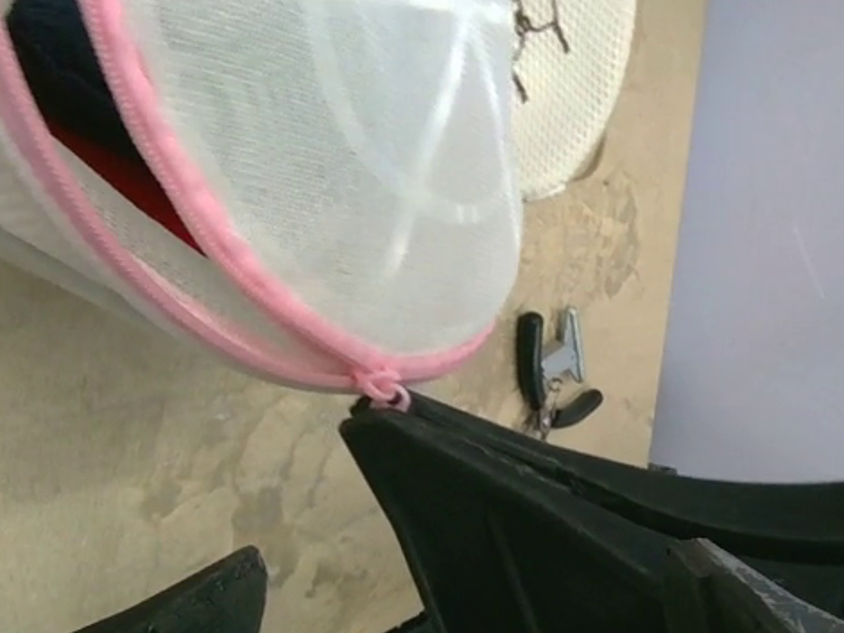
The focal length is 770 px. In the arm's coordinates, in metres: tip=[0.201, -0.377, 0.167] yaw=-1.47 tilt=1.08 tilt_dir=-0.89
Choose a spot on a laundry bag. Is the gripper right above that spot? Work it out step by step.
Laundry bag: at (291, 217)
Spot straight below the gripper: (44, 416)
Offset right in the picture ≈ -0.010 m, ignoring height (the point only appears right of the landing spot because of the viewpoint)
Offset up in the picture ≈ 0.062 m
Picture right, in the arm's axes = (cos(yaw), sin(yaw)) = (cos(-1.47), sin(-1.47)) = (0.101, -0.995)
Picture up, in the arm's axes = (-sin(yaw), cos(yaw)) = (0.995, 0.101)
Move = offset right × picture right + offset up × picture up = -0.010 × (0.101, -0.995) + 0.062 × (0.995, 0.101) = (0.061, 0.016) m
New position = tip + move = (0.201, -0.377) + (0.061, 0.016) = (0.262, -0.361) m
Length of the move = √(0.061² + 0.016²) = 0.063 m
Lined up (within 0.02 m)? 0.063 ≥ 0.02, so no
